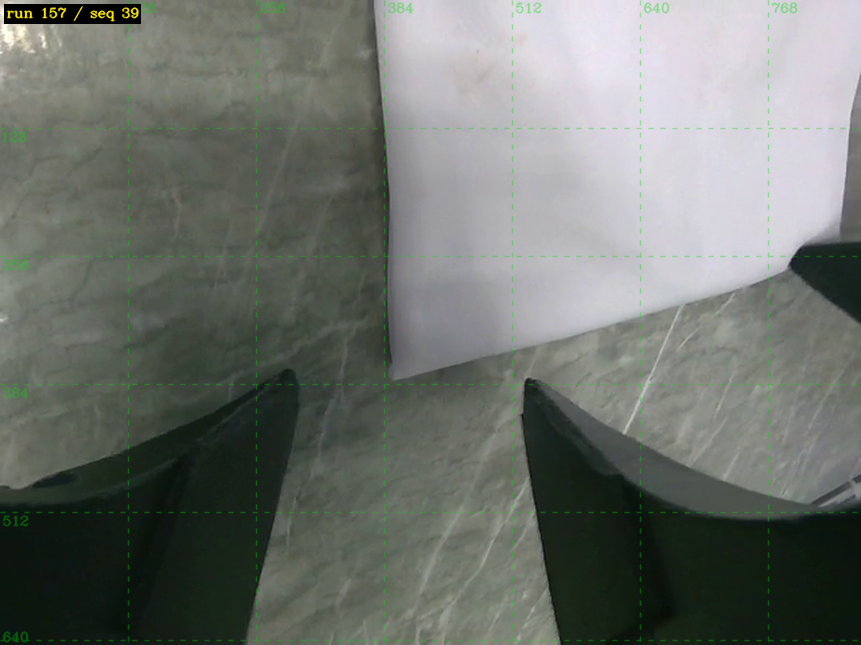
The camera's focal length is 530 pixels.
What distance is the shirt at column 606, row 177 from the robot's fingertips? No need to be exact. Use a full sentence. The distance from the fingertips to the shirt at column 606, row 177 is 103 mm.
